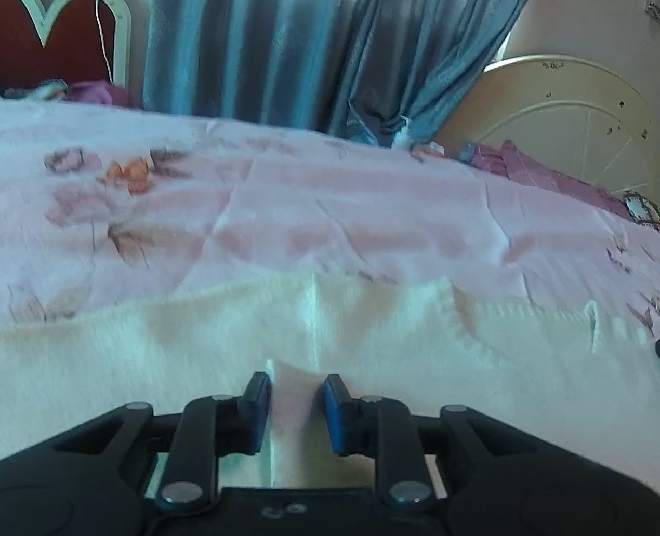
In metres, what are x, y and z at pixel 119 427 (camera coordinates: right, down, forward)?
(-0.050, 0.038, 0.077)

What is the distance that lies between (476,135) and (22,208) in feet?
5.261

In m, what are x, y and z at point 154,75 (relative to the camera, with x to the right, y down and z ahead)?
(-0.636, -0.734, 1.203)

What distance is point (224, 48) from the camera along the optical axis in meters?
1.179

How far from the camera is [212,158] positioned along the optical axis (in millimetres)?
280

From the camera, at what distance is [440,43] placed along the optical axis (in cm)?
124.4

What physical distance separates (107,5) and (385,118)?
3.835 ft

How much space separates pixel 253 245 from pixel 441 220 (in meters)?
0.143

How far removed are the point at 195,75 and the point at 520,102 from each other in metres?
1.290

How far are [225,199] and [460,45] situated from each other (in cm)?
139.9

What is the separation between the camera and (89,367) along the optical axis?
0.138 m

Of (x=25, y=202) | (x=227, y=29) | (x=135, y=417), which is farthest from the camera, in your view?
(x=227, y=29)

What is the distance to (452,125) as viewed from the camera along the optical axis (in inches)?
56.70

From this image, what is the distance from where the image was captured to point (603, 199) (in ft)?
5.084

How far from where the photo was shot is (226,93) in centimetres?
128.3

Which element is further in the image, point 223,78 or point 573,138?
point 573,138

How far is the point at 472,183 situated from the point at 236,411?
0.993 feet

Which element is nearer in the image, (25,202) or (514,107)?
(25,202)

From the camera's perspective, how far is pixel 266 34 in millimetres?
1183

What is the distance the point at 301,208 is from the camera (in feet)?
0.851

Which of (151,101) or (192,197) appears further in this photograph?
(151,101)

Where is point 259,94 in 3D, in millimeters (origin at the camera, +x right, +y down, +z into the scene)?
(-251, -651, 1324)

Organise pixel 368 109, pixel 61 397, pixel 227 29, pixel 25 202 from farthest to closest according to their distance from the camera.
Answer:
1. pixel 368 109
2. pixel 227 29
3. pixel 25 202
4. pixel 61 397
